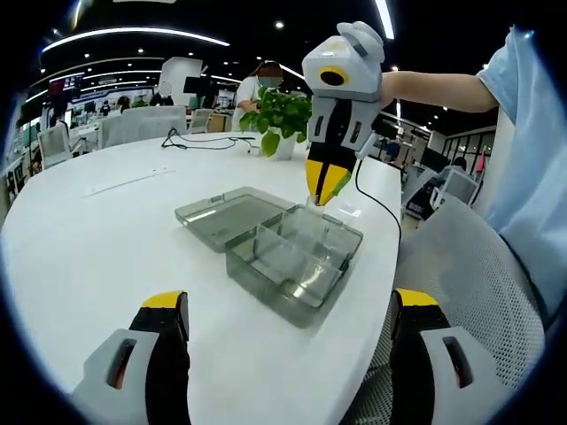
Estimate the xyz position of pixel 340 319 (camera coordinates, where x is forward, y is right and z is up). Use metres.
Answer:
(0.178, 0.059, -0.121)

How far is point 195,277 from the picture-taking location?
0.186 meters

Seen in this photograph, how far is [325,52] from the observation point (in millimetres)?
116

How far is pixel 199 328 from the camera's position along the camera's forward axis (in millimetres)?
135

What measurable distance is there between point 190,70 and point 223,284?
6.006 m

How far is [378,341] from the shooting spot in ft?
0.523

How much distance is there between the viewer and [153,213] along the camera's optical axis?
262 millimetres

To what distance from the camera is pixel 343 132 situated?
190 millimetres

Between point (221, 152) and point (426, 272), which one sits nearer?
point (426, 272)

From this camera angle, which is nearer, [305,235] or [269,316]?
[269,316]

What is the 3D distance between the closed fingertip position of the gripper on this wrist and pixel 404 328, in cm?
7.4

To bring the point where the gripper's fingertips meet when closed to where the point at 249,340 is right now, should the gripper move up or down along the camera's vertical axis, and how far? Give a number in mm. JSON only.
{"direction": "down", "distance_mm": 61}

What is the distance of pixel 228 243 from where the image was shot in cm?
19.1

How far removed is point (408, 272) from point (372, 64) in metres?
0.312

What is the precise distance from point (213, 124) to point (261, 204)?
4.396m

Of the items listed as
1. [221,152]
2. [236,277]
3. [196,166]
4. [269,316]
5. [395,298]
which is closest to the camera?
[395,298]

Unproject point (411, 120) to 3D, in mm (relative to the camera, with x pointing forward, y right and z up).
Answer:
(4244, 3719, 2726)

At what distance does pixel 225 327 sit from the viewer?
145 mm

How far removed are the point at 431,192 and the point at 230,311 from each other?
9.727ft

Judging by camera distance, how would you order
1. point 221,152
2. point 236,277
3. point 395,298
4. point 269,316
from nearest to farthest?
point 395,298, point 269,316, point 236,277, point 221,152

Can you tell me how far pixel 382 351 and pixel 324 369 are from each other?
0.243 feet

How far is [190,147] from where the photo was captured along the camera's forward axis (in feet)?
2.263

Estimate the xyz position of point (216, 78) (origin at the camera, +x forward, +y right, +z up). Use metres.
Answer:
(4.203, -2.120, 3.936)

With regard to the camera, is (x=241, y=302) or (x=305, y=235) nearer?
(x=241, y=302)

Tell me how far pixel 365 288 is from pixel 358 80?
0.247 meters

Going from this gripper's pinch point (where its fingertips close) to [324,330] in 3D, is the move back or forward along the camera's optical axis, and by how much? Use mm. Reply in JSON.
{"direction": "forward", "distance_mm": 47}

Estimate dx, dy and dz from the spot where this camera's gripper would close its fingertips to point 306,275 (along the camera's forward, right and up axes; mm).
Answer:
(112, 19, -24)
